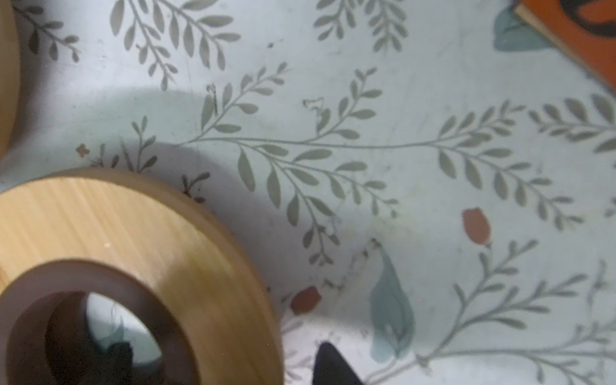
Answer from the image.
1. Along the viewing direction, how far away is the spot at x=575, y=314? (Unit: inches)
5
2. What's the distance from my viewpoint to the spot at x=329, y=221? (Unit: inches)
4
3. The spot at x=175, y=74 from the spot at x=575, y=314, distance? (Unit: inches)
5
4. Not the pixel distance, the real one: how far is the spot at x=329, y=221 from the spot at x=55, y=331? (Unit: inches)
3
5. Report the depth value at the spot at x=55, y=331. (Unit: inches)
4
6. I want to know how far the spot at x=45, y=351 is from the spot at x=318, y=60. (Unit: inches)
4
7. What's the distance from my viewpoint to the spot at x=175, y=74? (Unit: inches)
4
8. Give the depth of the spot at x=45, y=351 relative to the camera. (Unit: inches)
4
